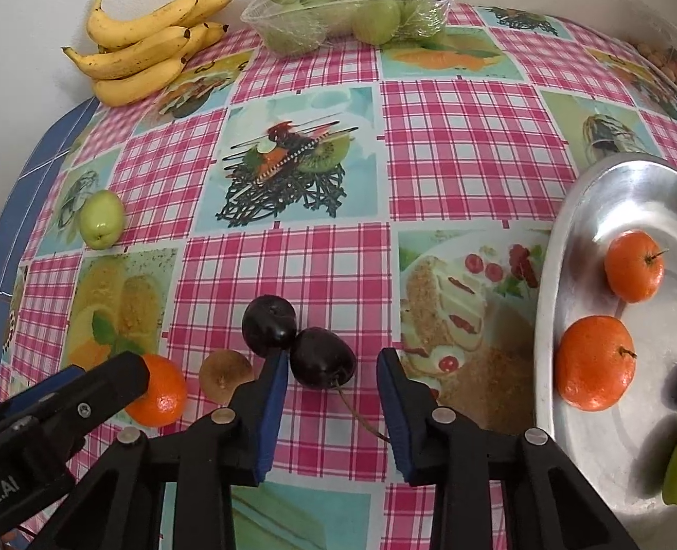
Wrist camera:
Estimate depth: point x=523, y=169. Answer in a sentence.
Point x=523, y=169 is at a depth of 158 millimeters.
Tell me how far it is between point x=576, y=240 and point x=373, y=443. Answer in a sentence.
From point x=576, y=240 to point x=373, y=443 it is 131 millimeters.
How far do you reckon point x=355, y=187 is from point x=257, y=451? Answer in a sentence.
Taking depth into account, point x=355, y=187 and point x=257, y=451 are 144 millimeters apart.
